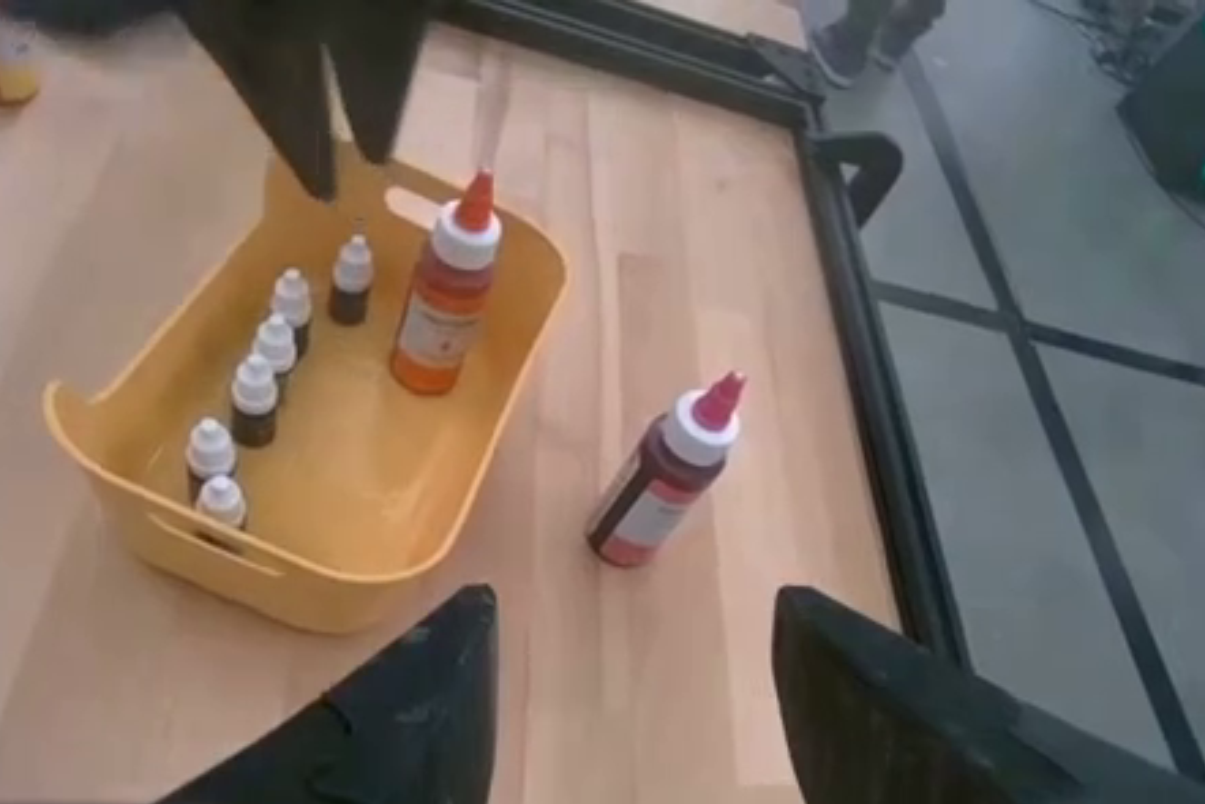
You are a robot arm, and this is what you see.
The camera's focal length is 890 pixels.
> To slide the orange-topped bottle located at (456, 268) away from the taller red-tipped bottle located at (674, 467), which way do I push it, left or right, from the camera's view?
left
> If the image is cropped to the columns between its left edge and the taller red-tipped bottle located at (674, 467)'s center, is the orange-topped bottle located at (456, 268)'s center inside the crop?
yes
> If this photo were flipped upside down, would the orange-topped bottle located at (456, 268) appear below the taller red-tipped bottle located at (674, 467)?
yes
